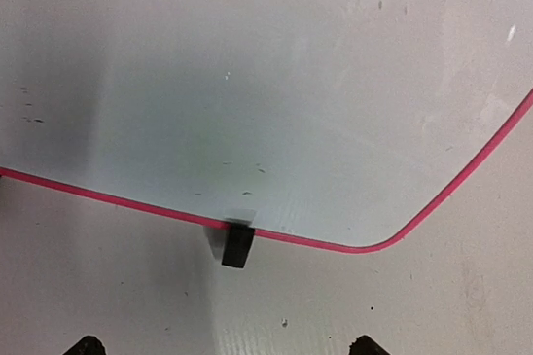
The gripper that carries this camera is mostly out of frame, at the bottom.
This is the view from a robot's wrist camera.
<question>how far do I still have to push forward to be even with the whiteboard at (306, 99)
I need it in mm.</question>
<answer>59 mm</answer>
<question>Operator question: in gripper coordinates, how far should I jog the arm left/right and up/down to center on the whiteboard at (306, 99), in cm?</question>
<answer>2.8 cm to the right, 6.5 cm up</answer>
